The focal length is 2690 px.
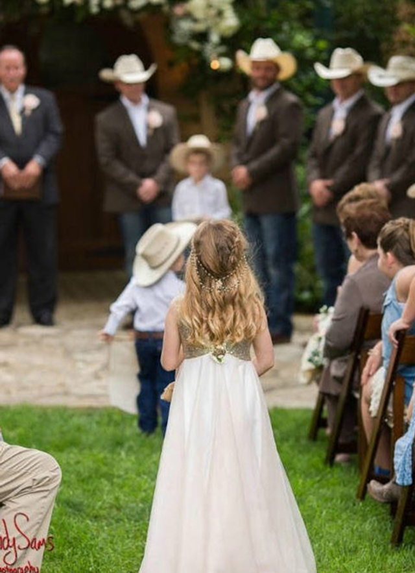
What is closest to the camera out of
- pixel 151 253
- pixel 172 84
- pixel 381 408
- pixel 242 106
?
pixel 381 408

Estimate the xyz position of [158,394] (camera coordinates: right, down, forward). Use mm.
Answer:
(-263, 582, 14440)

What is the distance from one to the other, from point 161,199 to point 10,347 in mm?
2027

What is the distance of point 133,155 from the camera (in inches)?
827

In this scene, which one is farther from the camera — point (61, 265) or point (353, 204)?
point (61, 265)

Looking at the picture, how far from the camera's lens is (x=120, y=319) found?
44.9ft

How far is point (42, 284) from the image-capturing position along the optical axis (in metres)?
21.6

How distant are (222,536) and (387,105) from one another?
15.0m

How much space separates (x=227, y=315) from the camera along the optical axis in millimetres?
9756

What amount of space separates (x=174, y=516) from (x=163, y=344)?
722 millimetres

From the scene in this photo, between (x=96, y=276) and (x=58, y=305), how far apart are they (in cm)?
329

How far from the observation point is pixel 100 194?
27.6 m

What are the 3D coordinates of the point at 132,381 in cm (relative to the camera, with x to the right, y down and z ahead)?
(-41, 52, 1463)

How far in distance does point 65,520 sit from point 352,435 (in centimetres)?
265

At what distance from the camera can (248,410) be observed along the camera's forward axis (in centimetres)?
966

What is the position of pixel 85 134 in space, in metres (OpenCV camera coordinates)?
(-1.23, -1.55, 27.28)

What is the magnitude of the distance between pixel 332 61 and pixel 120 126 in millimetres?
2178

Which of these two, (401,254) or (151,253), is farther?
(151,253)

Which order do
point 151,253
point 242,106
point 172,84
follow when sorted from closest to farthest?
point 151,253 < point 242,106 < point 172,84

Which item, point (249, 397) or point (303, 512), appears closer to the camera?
point (249, 397)

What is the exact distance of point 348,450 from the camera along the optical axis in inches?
539

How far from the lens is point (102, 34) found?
26.7m

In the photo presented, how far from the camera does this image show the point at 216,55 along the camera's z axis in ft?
75.7
